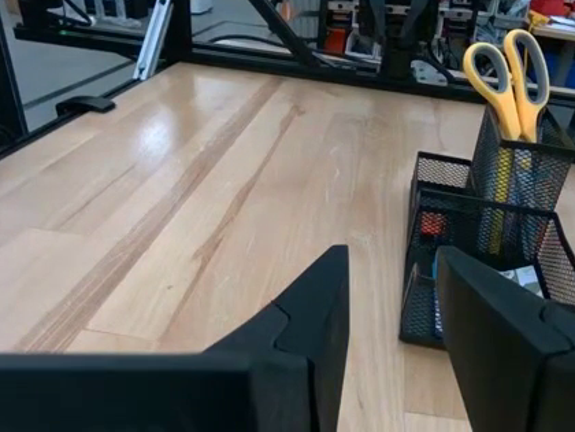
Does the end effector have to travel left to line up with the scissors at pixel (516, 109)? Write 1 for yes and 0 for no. 0
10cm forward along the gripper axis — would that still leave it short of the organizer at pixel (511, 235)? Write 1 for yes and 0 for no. 1
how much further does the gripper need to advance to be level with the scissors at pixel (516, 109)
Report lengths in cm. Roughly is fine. 22cm from the fingertips.
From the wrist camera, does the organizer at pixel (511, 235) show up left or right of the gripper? My answer: right.
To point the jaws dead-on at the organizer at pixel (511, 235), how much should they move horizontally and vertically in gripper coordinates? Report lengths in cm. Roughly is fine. The gripper should go 11cm to the right and 10cm down.
